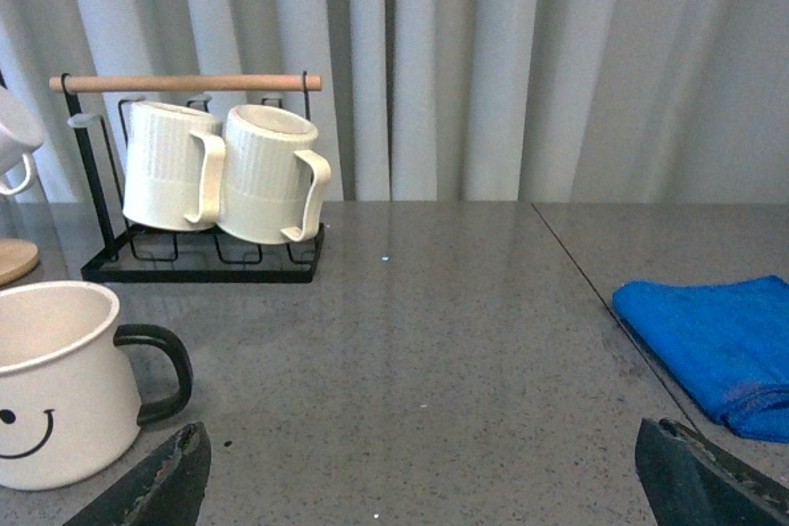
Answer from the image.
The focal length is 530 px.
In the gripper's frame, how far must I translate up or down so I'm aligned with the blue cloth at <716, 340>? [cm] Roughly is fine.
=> Down by 13 cm.
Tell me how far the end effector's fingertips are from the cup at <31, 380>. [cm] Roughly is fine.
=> 22 cm.
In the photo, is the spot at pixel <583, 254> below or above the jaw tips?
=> Above.
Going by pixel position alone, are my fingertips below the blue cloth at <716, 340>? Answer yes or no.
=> Yes.
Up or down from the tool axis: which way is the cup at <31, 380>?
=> Down.
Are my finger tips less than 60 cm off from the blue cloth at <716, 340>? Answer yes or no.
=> Yes.
